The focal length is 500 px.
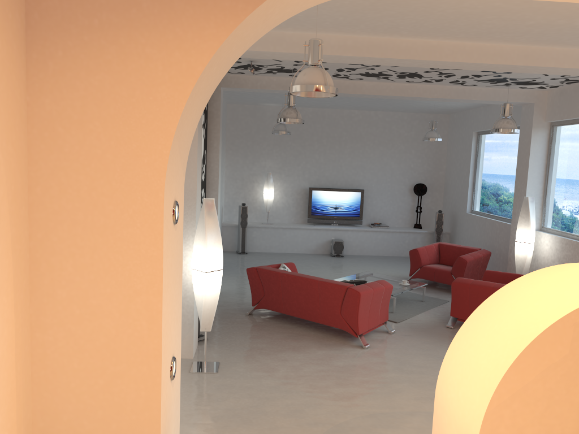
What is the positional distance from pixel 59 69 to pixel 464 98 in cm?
743

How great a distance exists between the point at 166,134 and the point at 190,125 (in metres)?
0.32

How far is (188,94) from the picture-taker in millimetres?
1863

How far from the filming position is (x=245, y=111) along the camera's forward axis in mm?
12171

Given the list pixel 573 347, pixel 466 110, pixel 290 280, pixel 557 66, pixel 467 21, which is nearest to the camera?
pixel 573 347

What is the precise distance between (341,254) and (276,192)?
224 centimetres

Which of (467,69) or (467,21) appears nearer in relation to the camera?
(467,21)

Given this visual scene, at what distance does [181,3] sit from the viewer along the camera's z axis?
5.98ft

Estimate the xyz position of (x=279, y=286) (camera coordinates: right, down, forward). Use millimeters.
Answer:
(-138, 914, 6620)

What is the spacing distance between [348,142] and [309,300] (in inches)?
268

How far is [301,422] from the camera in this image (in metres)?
4.23

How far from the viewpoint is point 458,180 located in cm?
1176

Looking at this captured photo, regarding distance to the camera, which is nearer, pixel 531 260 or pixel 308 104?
pixel 531 260

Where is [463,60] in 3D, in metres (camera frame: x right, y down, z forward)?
(1.84, -1.65, 5.28)

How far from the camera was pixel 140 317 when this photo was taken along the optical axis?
195cm

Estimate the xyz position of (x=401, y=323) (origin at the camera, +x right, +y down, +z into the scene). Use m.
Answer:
(1.57, 1.49, 7.01)

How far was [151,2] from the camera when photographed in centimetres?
182

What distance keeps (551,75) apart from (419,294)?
397cm

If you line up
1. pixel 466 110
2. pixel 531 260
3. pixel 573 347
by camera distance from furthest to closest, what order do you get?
1. pixel 466 110
2. pixel 531 260
3. pixel 573 347

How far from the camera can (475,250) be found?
30.0ft

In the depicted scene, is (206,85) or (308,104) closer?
(206,85)

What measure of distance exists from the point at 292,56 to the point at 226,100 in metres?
6.25

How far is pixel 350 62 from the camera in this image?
18.2ft
